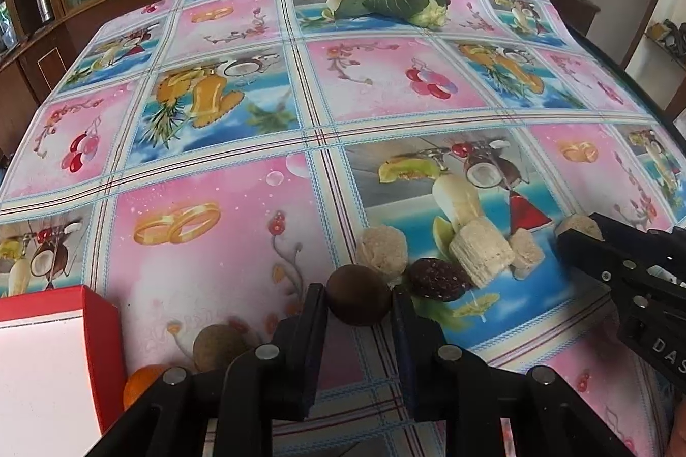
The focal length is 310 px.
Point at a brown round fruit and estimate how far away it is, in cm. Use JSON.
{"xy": [357, 293], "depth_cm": 11.0}
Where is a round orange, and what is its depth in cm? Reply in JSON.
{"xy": [146, 375], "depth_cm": 9.0}
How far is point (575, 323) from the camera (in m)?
0.13
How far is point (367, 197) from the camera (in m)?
0.16
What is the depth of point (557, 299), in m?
0.14
